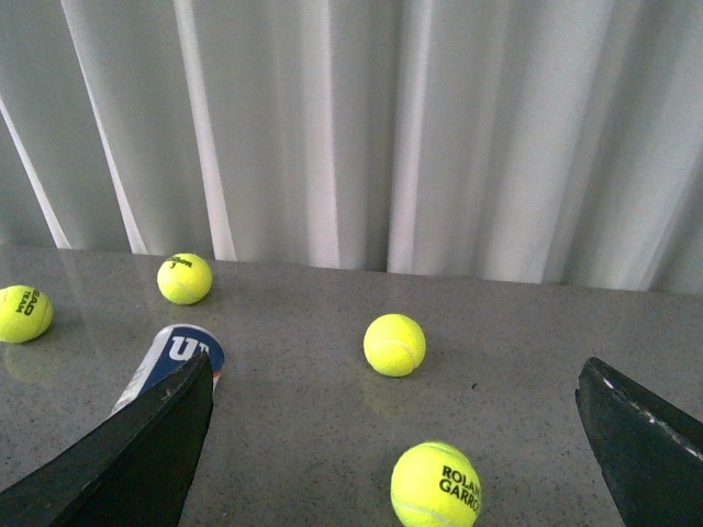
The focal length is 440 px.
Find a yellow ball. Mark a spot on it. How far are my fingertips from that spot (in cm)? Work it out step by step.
Where the fingertips would meet: pixel (386, 367), depth ≈ 10.0 cm
Yellow ball: pixel (435, 485), depth ≈ 30.4 cm
Forward = object depth − fingertip depth = 30.4 − 10.0 = 20.4 cm
Right of the fingertips ≈ 5.0 cm
Down from the fingertips ≈ 12.9 cm
Total distance = √(forward² + right² + down²) = √(20.4² + 5.0² + 12.9²) = 24.6 cm
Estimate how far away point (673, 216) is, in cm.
58.8
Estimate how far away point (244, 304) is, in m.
0.601
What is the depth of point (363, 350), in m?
0.521
